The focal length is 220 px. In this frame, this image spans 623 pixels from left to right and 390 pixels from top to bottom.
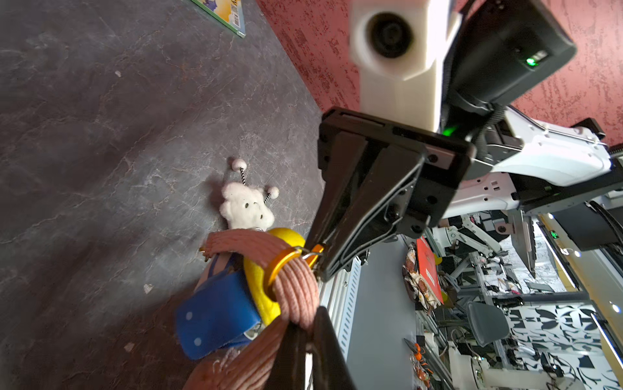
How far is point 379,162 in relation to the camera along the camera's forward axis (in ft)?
0.421

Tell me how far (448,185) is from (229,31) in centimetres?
50.7

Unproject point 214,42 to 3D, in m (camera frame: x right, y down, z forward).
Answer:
(-0.176, -0.263, 0.408)

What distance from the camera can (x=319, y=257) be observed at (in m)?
0.113

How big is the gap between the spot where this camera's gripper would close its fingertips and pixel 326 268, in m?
0.025

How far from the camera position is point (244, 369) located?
0.306 feet

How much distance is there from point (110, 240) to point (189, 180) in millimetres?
106

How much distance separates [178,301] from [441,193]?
280 millimetres

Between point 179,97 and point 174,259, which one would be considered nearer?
point 174,259

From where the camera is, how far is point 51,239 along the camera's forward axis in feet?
0.617

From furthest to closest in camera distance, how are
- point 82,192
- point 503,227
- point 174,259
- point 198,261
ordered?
point 503,227 > point 198,261 > point 174,259 > point 82,192

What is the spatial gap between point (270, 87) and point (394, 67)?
45.6 centimetres

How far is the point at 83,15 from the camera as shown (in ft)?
0.840

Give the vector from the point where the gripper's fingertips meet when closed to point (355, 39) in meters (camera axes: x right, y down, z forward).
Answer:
(0.022, -0.117, 0.006)

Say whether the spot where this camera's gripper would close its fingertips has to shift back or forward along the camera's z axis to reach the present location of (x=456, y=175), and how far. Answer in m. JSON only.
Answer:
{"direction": "forward", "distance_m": 0.041}

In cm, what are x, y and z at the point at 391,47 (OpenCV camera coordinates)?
(3.7, -6.2, 10.0)

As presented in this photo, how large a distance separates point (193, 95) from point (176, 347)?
318mm

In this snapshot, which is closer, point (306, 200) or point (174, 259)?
point (174, 259)

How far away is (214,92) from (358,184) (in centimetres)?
34.3

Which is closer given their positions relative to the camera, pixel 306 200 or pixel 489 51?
pixel 489 51

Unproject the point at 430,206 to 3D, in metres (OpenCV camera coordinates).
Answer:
(0.085, 0.009, 0.154)

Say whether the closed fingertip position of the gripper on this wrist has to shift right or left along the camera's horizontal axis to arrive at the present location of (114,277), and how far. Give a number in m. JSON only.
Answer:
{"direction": "left", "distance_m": 0.188}

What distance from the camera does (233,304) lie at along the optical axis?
0.113 meters

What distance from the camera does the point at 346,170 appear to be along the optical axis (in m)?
0.130

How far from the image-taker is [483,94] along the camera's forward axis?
15.7cm

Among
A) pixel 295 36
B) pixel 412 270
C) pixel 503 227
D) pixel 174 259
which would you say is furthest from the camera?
pixel 412 270

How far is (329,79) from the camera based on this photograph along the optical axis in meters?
0.680
